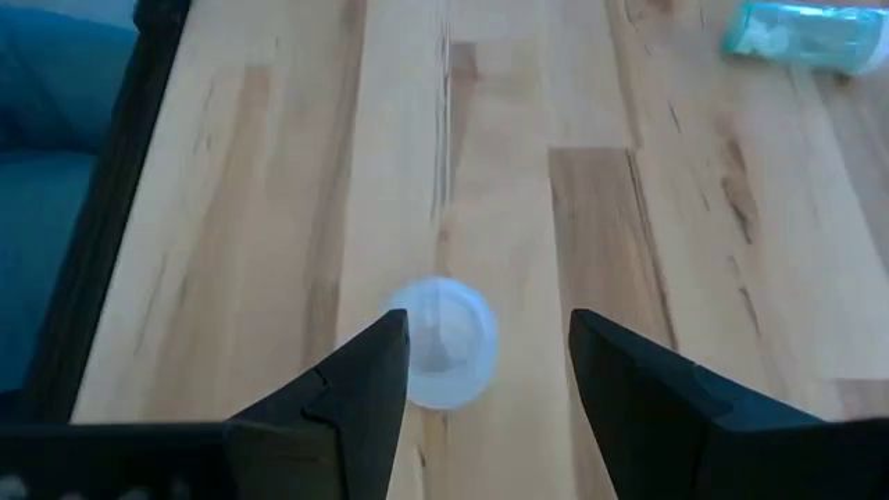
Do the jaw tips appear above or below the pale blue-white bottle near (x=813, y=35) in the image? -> Below.
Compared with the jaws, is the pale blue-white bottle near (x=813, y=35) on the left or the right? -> Right.
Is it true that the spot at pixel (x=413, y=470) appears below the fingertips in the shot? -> Yes.
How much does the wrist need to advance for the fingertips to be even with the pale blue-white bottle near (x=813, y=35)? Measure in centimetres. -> Approximately 13.3 cm.
